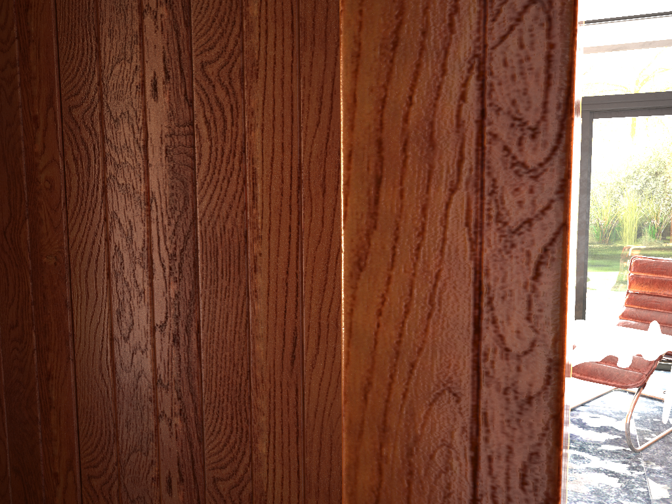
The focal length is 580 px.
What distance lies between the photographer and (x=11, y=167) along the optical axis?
1368 mm

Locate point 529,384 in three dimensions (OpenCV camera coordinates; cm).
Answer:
(12, 8, 37)

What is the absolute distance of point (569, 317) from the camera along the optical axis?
0.48 m

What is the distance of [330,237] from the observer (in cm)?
107

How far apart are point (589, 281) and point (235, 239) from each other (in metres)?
4.00

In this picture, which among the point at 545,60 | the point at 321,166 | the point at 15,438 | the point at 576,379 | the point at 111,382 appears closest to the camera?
the point at 545,60

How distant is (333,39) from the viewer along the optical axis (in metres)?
1.03

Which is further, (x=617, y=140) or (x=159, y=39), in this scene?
(x=617, y=140)

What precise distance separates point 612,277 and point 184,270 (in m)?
4.04

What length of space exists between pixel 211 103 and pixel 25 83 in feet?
1.66

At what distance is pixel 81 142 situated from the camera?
4.19 ft

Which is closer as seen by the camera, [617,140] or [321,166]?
[321,166]

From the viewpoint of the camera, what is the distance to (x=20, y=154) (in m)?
1.35

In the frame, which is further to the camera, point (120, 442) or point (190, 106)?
point (120, 442)

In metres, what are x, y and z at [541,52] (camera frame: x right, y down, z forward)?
(0.12, -0.12, 0.35)

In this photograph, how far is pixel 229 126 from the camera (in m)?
1.13

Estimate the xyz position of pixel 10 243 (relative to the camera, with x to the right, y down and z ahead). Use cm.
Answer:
(-78, -2, 140)

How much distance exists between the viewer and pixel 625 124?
14.1ft

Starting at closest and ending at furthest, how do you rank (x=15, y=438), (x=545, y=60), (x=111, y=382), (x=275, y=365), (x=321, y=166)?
(x=545, y=60) → (x=321, y=166) → (x=275, y=365) → (x=111, y=382) → (x=15, y=438)

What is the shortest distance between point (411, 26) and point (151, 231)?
3.14 ft

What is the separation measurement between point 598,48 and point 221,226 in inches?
160

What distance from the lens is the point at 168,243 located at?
1211 millimetres

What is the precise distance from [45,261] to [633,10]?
166 inches
